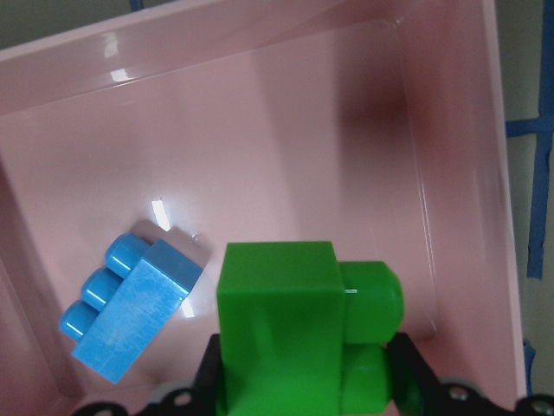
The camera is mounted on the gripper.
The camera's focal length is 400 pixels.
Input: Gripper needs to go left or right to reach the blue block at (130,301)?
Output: left
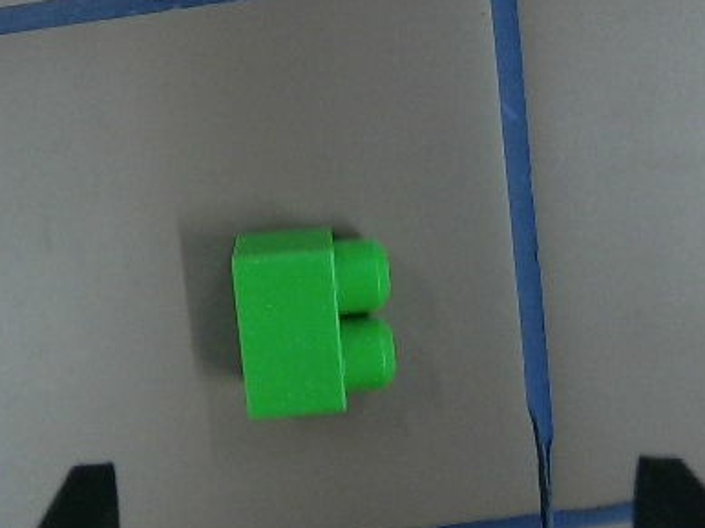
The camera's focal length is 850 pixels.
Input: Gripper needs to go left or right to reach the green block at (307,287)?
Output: left
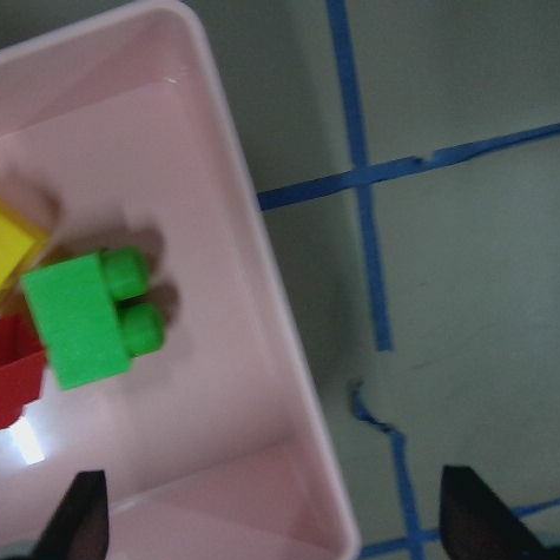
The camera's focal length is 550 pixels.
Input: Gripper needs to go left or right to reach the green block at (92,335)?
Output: left
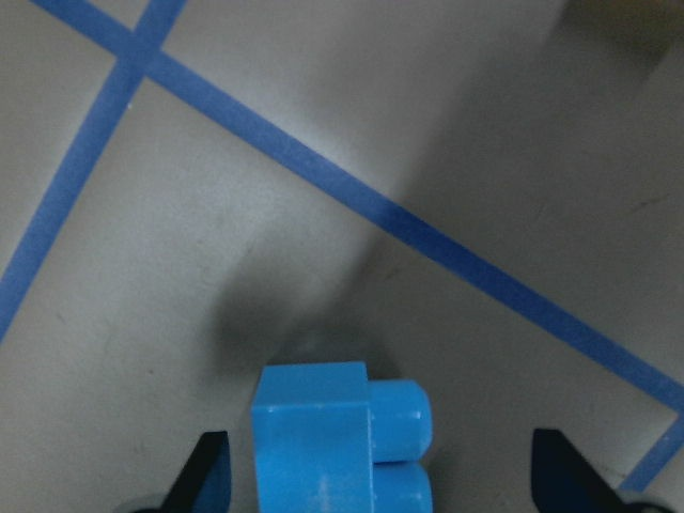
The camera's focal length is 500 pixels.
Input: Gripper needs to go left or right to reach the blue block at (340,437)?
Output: left
